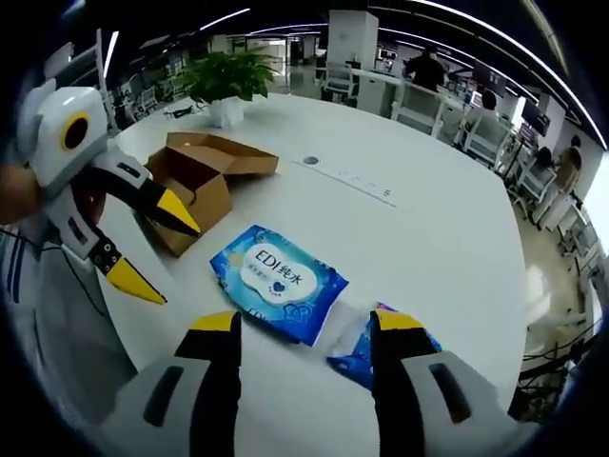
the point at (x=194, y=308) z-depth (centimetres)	25.7
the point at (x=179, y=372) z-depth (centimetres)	4.8
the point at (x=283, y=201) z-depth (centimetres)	41.2
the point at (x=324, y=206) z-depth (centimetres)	40.6
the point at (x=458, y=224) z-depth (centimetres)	38.0
